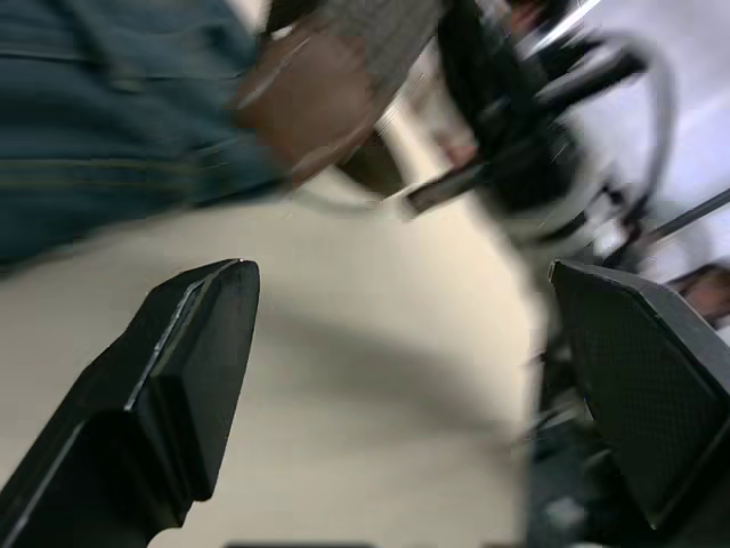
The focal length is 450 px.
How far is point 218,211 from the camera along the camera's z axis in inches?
9.84

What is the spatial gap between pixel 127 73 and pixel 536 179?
0.20 metres

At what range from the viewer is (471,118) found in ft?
0.65

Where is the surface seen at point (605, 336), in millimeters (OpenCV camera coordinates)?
(44, 12, 79)

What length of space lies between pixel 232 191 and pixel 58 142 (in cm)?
9.1

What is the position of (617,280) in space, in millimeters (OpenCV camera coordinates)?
(46, 2, 78)

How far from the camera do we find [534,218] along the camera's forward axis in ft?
0.72

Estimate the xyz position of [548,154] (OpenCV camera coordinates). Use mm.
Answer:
(83, -50, 192)

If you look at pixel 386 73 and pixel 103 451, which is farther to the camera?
pixel 386 73

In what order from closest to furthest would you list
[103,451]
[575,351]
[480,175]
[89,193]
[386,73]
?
[103,451] < [575,351] < [386,73] < [89,193] < [480,175]

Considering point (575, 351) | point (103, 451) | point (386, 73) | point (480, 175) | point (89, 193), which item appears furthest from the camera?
point (480, 175)

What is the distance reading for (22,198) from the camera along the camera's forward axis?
0.495 ft

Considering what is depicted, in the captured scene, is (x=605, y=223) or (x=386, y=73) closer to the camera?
(x=386, y=73)

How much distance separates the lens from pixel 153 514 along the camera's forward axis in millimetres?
62

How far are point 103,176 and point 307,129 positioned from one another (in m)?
0.10

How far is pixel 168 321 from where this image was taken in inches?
2.52

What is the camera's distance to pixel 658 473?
0.210ft

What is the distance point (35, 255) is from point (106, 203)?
3.2cm

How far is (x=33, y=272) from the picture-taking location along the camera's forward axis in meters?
0.16

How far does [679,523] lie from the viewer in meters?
0.06

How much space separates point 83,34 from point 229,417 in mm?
181

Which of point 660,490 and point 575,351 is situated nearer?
point 660,490
